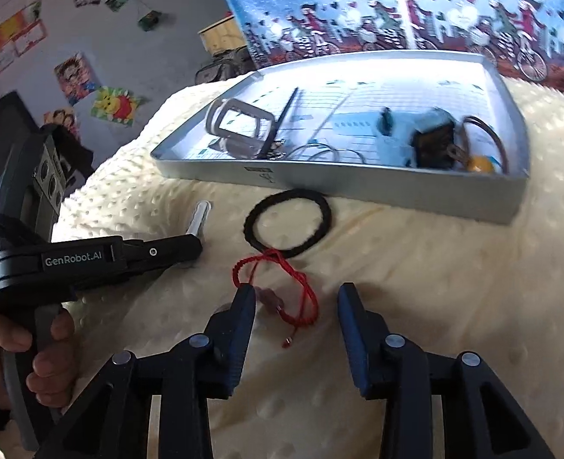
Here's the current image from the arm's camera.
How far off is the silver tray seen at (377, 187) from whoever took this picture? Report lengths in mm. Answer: 139 mm
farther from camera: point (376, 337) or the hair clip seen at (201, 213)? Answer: the hair clip seen at (201, 213)
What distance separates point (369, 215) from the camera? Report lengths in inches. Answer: 5.8 in
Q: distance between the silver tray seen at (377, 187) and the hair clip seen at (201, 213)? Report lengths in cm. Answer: 13.5 cm
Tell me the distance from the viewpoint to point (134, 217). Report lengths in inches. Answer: 9.4 in
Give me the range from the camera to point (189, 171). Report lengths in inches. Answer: 9.5 in
